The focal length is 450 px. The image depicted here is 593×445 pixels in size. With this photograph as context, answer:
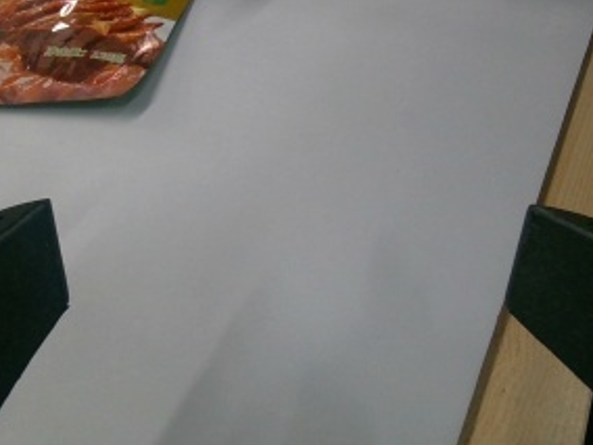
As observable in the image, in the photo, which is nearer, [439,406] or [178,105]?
[439,406]

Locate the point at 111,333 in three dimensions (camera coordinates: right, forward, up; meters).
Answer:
(-0.062, 0.145, -0.037)

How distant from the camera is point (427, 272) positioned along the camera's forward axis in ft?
0.524

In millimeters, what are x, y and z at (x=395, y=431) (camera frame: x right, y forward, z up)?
(27, 128, -58)

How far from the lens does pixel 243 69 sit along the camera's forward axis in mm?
233

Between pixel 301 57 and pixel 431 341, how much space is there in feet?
0.524

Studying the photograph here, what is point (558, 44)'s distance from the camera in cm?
24.0

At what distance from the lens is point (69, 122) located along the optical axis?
0.211 metres

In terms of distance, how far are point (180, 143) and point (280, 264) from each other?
79mm

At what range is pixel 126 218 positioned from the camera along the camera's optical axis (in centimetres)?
17.5

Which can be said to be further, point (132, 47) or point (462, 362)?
point (132, 47)

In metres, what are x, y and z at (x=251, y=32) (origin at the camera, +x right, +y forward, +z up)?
(-0.026, 0.254, 0.107)

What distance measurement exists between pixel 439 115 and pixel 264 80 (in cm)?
8.5

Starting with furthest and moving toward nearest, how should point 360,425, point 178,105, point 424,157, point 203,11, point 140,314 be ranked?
point 203,11 > point 178,105 > point 424,157 > point 140,314 > point 360,425

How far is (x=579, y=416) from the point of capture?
0.444 feet

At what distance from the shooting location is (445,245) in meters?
0.167

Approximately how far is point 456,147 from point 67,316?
0.166 metres

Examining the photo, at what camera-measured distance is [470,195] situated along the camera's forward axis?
0.594 feet

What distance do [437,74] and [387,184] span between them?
78 mm

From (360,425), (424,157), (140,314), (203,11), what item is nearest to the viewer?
(360,425)

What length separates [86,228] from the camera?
172 mm

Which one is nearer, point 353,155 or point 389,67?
point 353,155

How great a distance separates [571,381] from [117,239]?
0.519 feet
